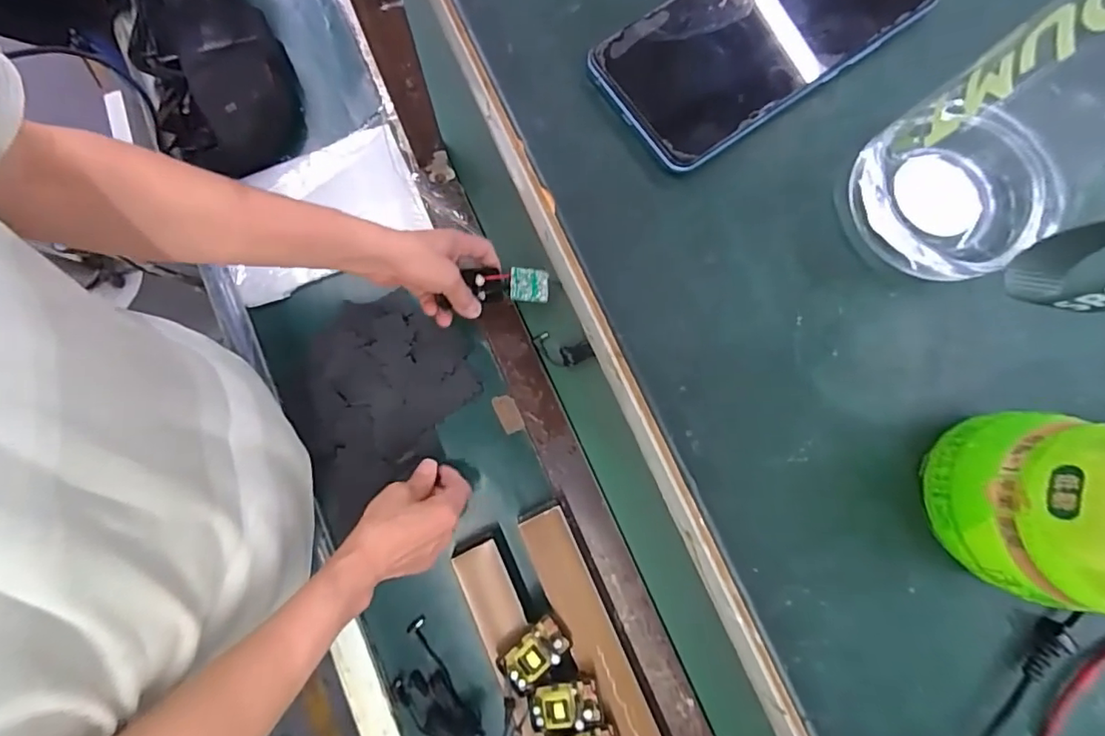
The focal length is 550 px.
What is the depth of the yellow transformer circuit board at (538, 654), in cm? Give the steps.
Endpoints: (506, 680), (561, 629)
True span ≈ 7.4 cm
Span in pixels = √((561 − 506)² + (680 − 629)²) = 75 px
Distance from the camera = focal length × true span / span in pixels = 550 × 7.4 / 75 = 54.3 cm
